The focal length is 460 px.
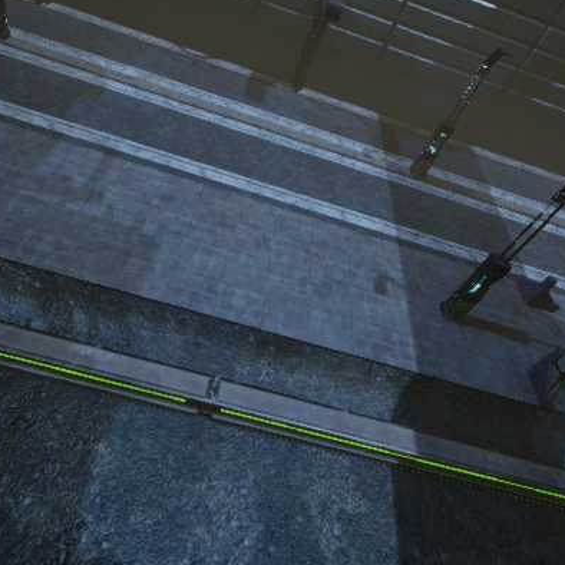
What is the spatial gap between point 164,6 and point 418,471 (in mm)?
20491

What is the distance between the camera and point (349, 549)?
1020 cm

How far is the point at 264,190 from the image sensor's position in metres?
15.4

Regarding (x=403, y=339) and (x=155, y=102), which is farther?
(x=155, y=102)

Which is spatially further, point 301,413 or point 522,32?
point 522,32

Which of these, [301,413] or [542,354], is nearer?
[301,413]

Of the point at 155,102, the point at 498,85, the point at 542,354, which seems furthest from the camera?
the point at 498,85

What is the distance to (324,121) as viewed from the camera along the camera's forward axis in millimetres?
20049

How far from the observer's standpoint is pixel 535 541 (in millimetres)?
11777

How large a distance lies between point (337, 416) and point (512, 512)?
5.02 m

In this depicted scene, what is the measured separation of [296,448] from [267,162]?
32.4 feet

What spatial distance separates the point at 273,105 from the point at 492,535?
54.7 feet

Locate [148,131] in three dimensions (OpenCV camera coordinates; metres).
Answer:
(-4.71, -5.34, 15.44)

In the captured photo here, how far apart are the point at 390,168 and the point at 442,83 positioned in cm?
568

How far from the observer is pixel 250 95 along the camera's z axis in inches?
766

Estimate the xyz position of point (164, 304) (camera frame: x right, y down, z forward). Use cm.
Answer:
(-294, 50, 1127)

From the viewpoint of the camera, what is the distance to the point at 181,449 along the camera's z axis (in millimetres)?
10285

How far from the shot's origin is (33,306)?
35.5ft

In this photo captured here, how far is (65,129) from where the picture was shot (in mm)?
14088

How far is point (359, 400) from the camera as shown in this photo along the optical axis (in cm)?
1231

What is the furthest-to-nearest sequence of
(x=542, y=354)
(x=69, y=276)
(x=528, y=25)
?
(x=528, y=25) > (x=542, y=354) > (x=69, y=276)

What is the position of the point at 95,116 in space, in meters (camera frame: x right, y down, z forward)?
(-6.44, -5.72, 15.01)

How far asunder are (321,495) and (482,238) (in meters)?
11.7
